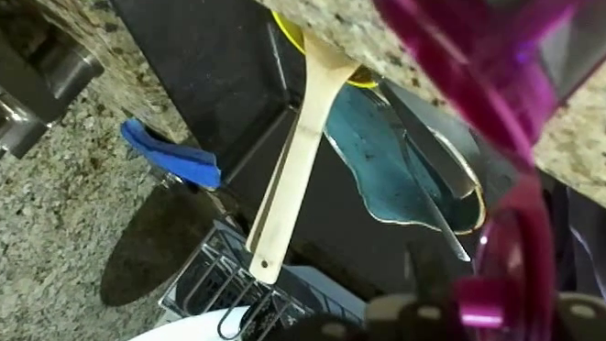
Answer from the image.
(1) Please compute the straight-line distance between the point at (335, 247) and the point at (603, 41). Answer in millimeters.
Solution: 631 millimeters
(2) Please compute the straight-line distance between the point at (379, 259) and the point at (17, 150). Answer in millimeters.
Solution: 373 millimeters
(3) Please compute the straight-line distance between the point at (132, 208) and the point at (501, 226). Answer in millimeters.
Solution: 846 millimeters
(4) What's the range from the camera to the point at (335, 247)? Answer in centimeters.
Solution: 75.1 centimeters
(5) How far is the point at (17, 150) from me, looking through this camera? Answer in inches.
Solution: 22.9 inches
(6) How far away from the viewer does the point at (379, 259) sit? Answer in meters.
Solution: 0.733 meters
